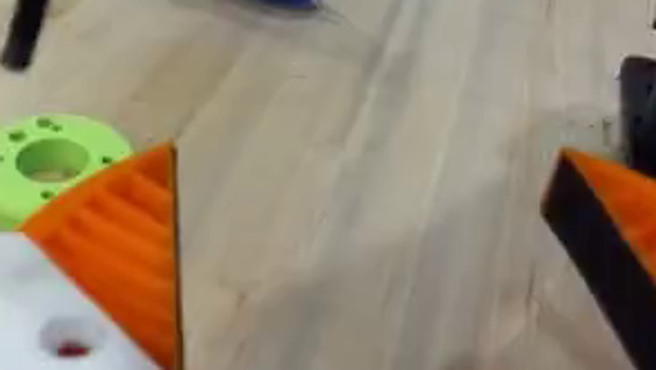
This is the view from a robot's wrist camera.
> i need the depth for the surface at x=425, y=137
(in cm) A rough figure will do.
51 cm
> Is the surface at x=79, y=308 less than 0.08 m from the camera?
no
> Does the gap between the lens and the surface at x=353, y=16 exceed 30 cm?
yes
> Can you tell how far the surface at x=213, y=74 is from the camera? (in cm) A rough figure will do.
53 cm
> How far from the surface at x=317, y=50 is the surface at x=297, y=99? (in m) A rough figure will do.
0.07 m
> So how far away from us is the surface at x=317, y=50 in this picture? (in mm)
570 mm
